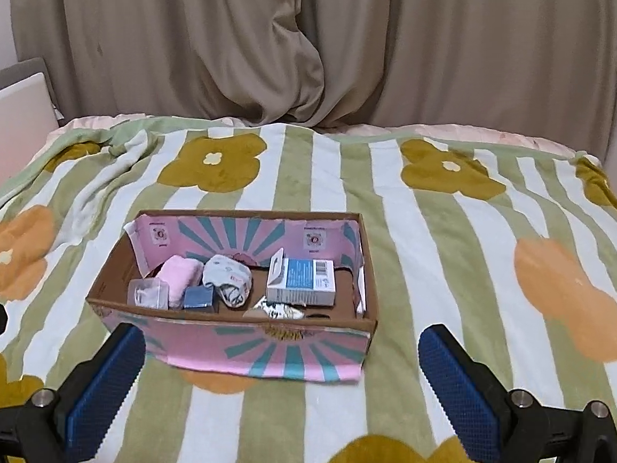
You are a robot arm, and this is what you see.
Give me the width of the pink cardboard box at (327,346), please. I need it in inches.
About 7.9 inches, judging by the image.
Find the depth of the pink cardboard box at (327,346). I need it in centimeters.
30.5 centimeters from the camera.
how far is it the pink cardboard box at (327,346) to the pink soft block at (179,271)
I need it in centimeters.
It's about 23.0 centimeters.
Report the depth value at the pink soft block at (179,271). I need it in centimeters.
Maybe 43.2 centimeters.
